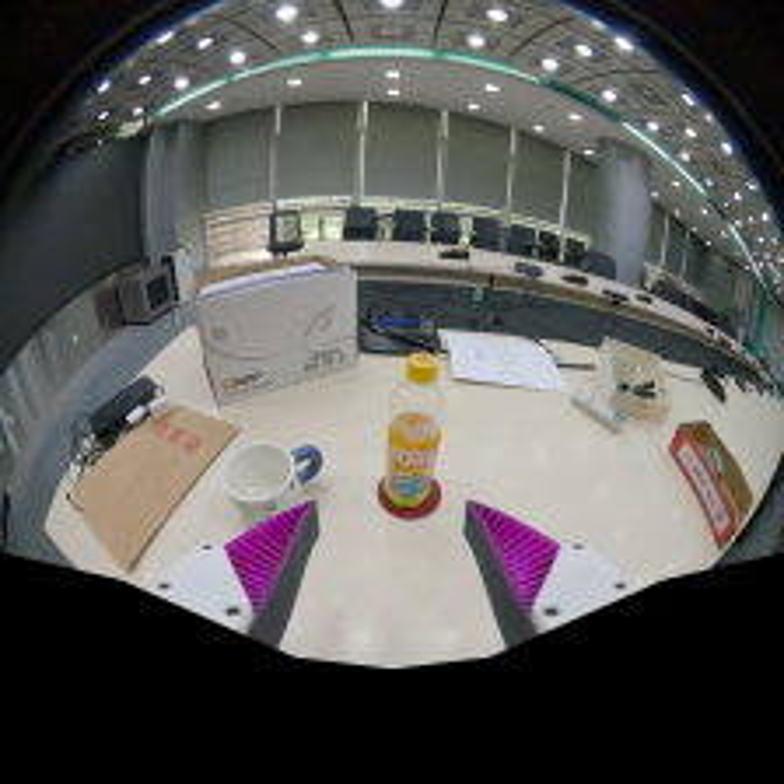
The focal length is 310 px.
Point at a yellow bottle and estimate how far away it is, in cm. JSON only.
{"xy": [418, 407], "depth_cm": 29.2}
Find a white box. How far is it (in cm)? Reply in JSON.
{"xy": [264, 327], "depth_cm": 50.9}
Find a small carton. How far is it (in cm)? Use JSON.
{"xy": [617, 362], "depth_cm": 62.7}
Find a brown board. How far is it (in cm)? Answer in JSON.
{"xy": [141, 481], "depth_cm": 36.1}
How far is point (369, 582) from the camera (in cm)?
30.4
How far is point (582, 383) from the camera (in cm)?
68.3
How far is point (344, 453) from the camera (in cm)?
47.3
